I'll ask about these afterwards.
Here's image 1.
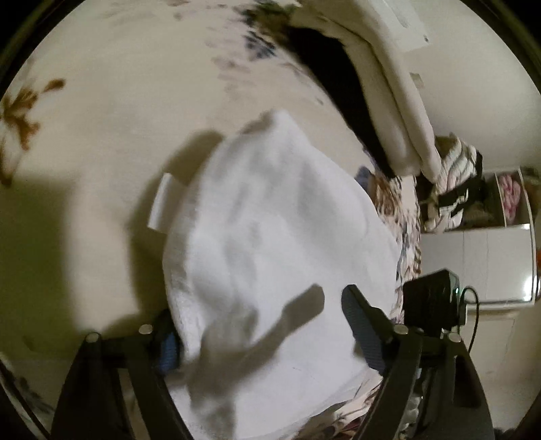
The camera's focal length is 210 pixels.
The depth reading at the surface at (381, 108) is 19.7 cm.
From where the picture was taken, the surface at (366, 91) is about 18.7 cm away.
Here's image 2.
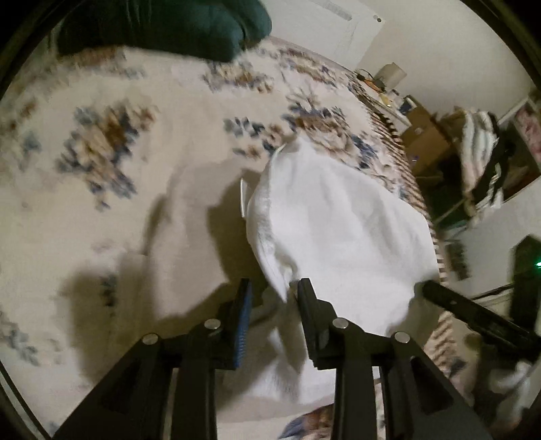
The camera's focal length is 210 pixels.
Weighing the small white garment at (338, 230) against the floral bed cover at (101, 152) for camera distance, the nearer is the small white garment.
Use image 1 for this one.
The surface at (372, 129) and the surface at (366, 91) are 5.8 cm apart.
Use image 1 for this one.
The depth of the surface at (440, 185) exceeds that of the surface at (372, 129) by 95.4 cm.
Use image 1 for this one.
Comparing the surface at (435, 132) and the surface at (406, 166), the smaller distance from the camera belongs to the surface at (406, 166).
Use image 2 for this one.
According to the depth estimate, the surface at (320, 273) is 13.1 cm from the camera.
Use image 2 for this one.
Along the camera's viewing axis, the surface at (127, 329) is 16.4 cm out.
